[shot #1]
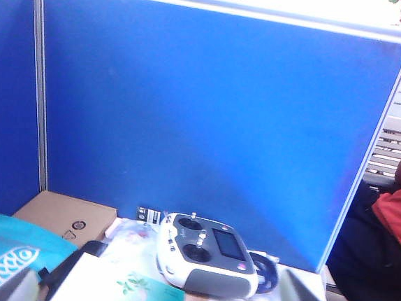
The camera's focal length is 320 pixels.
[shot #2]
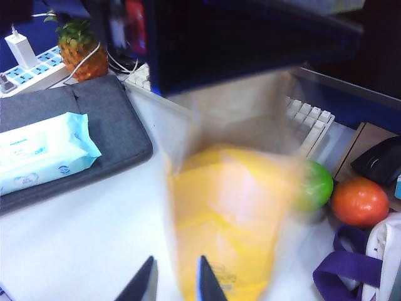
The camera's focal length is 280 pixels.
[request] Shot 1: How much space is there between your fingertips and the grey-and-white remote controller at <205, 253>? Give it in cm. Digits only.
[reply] 42.0
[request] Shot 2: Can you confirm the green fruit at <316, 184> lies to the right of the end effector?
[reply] Yes
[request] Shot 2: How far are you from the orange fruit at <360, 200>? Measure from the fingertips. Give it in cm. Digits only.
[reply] 38.4
